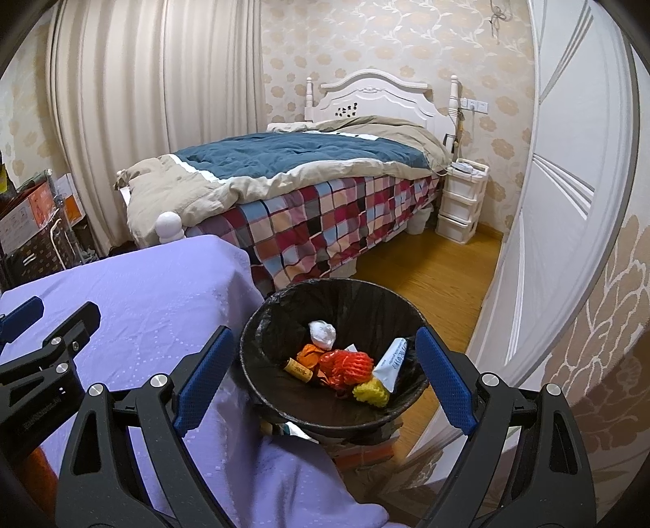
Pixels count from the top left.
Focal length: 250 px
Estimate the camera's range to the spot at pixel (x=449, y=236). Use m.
About 1.687 m.

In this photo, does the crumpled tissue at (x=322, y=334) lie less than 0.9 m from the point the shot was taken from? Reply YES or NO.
YES.

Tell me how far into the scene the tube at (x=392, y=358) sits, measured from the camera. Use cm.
Looks like 34.1 cm.

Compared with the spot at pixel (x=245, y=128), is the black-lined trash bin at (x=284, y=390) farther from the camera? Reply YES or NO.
NO.

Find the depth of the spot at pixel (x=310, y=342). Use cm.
It's 44.8 cm away.

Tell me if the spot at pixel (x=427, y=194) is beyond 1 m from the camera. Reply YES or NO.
YES.

